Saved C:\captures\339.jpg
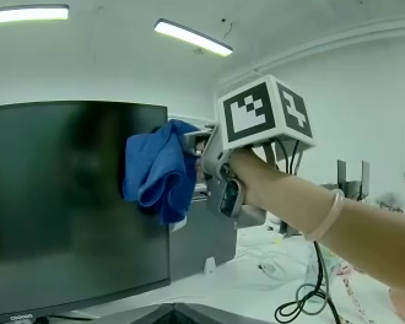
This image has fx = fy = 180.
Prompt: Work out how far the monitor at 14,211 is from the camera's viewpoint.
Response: I'd estimate 0.180 m.

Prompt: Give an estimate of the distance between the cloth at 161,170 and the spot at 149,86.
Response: Around 3.463 m.

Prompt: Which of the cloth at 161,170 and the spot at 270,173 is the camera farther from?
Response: The cloth at 161,170, by depth.

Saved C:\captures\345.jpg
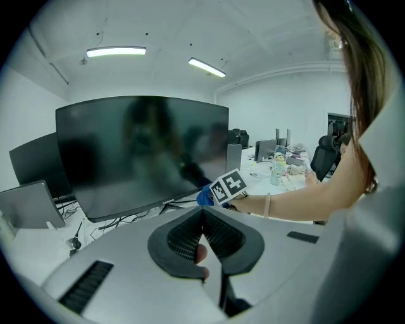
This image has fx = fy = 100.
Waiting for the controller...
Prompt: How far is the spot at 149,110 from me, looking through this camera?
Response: It's about 0.229 m away.

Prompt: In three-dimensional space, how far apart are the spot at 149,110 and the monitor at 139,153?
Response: The distance is about 0.122 m.

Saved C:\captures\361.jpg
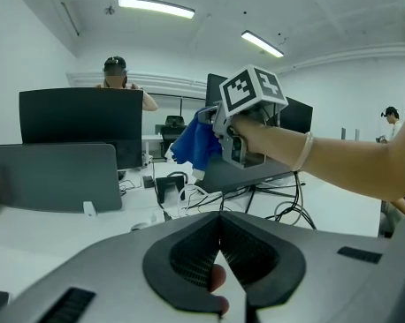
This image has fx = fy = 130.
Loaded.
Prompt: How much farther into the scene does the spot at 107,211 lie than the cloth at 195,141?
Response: I'd say 0.132 m.

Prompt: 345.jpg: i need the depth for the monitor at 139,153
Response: I'd say 0.241 m.

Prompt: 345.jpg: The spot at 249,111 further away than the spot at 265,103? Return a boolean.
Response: True

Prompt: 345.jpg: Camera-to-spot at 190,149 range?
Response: About 0.333 m.

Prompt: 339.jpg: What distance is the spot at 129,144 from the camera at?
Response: Close to 0.281 m.

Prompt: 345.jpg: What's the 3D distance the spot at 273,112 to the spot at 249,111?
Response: ~0.787 m

